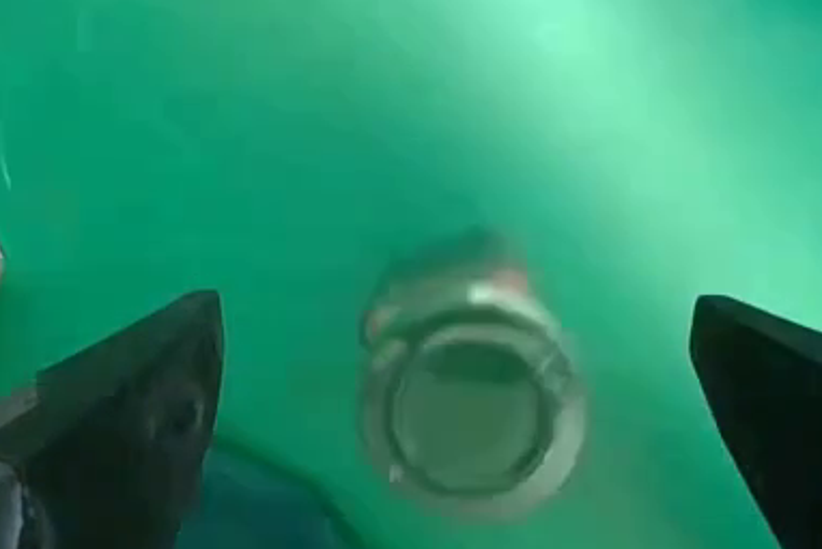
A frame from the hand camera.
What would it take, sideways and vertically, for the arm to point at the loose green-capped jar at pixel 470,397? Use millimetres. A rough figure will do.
2 millimetres right and 26 millimetres down
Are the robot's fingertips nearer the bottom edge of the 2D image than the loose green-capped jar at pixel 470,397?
no
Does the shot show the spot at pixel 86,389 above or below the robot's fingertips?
below
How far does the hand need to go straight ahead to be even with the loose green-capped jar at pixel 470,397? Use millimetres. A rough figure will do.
approximately 15 millimetres
